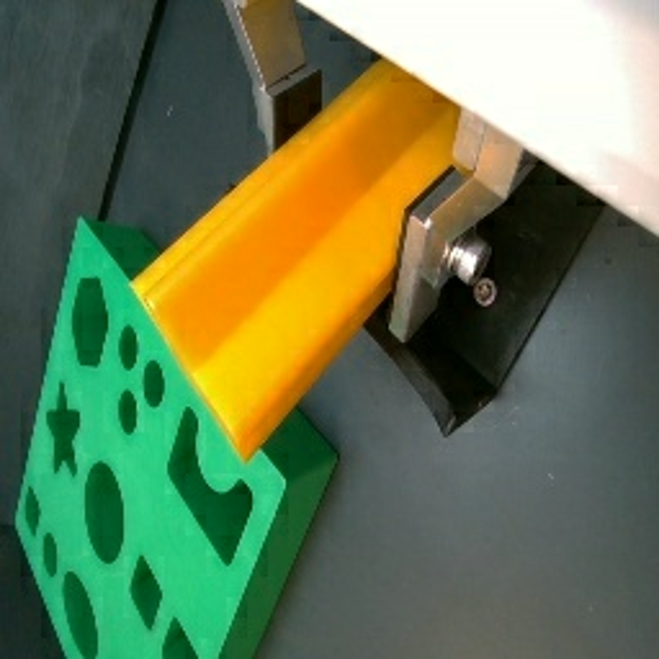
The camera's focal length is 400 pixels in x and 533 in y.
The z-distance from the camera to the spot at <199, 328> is 12 cm.
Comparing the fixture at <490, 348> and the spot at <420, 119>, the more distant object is the fixture at <490, 348>.
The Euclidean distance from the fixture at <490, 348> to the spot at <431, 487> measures 6 cm.
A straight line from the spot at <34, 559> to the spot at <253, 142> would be 32 cm long.
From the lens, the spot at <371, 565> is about 22 cm away.
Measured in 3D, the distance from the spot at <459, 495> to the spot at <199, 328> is 14 cm.
